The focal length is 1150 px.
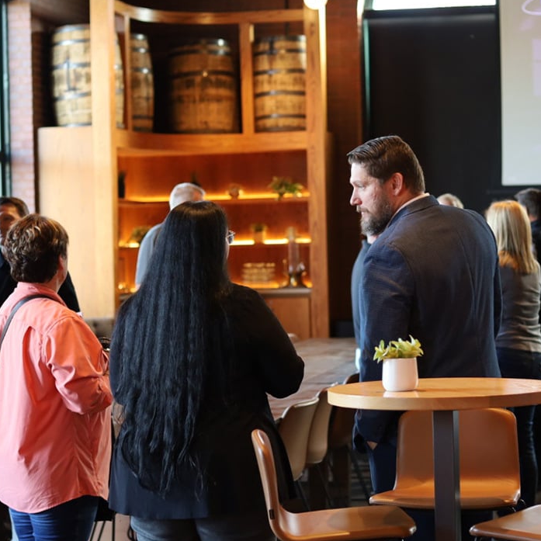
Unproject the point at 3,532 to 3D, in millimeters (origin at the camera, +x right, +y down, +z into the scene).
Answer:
(-1226, 1205, 5276)

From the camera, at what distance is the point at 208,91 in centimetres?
1043

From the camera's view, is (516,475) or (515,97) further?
(515,97)

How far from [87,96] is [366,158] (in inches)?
276

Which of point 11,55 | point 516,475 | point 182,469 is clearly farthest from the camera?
point 11,55

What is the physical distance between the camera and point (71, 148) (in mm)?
10044

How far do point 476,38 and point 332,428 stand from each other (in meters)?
6.63

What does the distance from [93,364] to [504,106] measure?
8018 millimetres

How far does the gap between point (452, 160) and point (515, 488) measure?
836 centimetres

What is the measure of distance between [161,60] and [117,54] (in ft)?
4.65

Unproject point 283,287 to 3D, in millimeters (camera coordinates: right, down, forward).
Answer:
(121, 157, 10524)

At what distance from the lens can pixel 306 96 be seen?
33.9ft

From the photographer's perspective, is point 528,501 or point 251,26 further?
point 251,26

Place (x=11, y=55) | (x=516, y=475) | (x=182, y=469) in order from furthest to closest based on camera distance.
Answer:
(x=11, y=55)
(x=516, y=475)
(x=182, y=469)

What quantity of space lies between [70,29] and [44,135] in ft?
3.07

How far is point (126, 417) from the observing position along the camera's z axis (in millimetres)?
2809

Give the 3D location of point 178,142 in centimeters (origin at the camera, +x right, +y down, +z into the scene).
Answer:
(-83, -117, 1053)

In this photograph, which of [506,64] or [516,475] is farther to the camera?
[506,64]

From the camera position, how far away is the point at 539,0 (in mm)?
10623

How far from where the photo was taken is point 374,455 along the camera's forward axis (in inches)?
132

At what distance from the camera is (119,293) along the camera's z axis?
10.2m

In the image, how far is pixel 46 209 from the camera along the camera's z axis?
10.1 meters

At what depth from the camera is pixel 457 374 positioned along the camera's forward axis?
3.27 metres
